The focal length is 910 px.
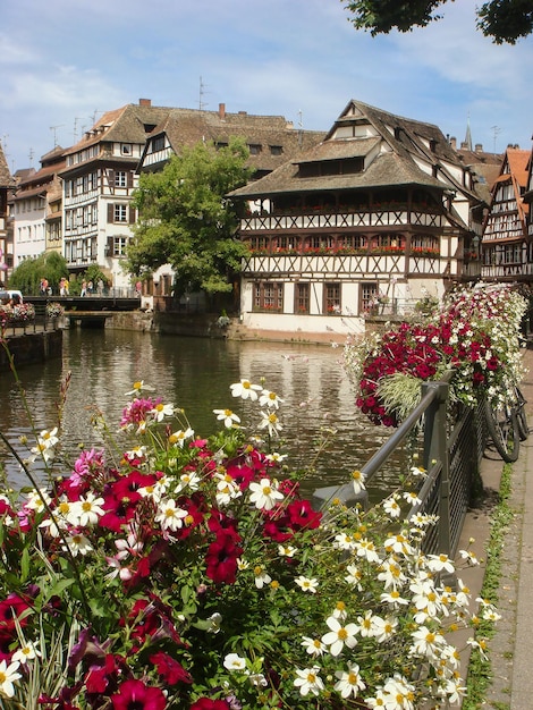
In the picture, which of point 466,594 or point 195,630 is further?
point 466,594

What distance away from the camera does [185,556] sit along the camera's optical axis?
2.44m

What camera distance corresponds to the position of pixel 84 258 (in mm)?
76312

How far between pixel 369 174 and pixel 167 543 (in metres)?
45.5

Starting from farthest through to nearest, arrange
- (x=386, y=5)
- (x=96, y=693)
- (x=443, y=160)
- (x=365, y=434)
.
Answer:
(x=443, y=160), (x=365, y=434), (x=386, y=5), (x=96, y=693)

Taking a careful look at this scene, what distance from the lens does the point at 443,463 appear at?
509cm

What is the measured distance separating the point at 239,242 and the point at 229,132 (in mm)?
15504

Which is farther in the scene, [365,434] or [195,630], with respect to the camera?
[365,434]

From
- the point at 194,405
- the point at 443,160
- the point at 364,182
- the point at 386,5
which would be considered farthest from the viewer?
the point at 443,160

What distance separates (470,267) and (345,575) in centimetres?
5456

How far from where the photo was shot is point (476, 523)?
6.93 m

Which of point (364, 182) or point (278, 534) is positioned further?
point (364, 182)

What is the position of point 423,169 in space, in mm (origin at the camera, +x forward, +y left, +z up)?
(50344, -8723, 10297)

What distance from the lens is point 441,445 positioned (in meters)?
5.07

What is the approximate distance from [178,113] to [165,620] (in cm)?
6877

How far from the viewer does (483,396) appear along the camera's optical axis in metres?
7.44

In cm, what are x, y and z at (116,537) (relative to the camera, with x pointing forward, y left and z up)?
(250, 41, -50)

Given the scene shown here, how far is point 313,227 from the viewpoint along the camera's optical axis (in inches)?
1923

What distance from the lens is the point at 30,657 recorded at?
6.74ft

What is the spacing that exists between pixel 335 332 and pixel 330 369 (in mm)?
14831

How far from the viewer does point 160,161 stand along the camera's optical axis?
63844 mm

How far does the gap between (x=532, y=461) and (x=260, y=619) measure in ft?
25.0

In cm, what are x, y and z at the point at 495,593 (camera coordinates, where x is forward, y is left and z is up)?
(522, -132, -137)
